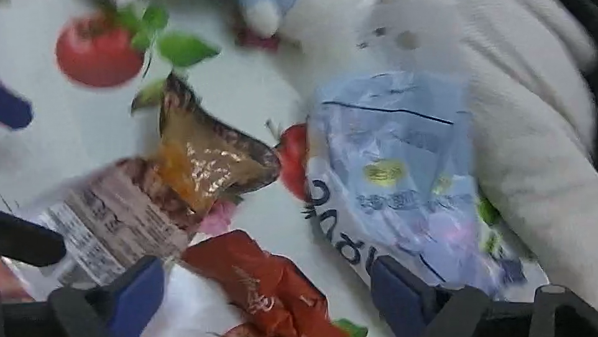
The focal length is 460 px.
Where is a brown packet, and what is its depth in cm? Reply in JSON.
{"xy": [265, 284], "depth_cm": 28.4}
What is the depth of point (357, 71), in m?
0.40
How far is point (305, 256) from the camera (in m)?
0.35
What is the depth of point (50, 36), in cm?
32.0
